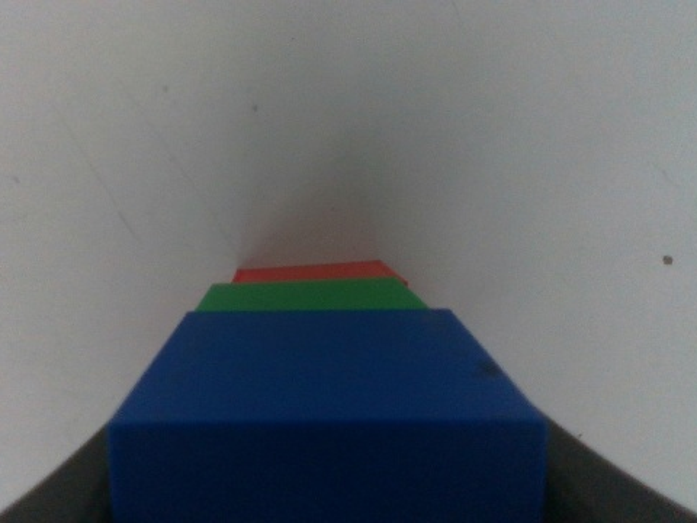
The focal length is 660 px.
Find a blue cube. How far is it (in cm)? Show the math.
Position in the image: (343, 416)
Edges: (115, 416), (540, 416)
Apparent size = 540 - 115 = 425 px
True size: about 6.2 cm
Distance = focal length * true size / apparent size = 660 * 6.2 / 425 = 9.6 cm
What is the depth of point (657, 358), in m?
0.234
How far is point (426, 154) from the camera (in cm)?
22.2
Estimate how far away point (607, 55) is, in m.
0.220
